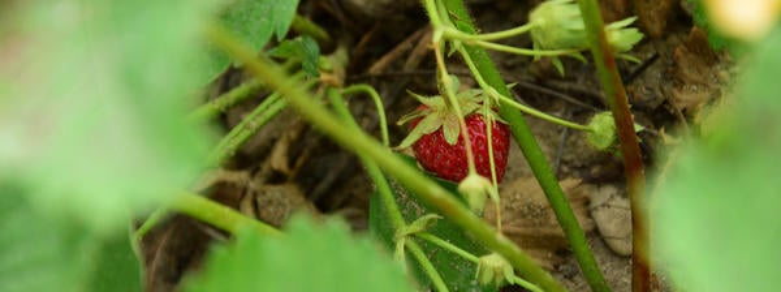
The camera is separated from the green strawberry calyx at (443, 115) by 41 cm.
The camera is separated from pixel (451, 153) by 42 cm.
The camera is separated from the red strawberry at (456, 151) by 42 cm.
The camera is separated from pixel (556, 89) by 50 cm.
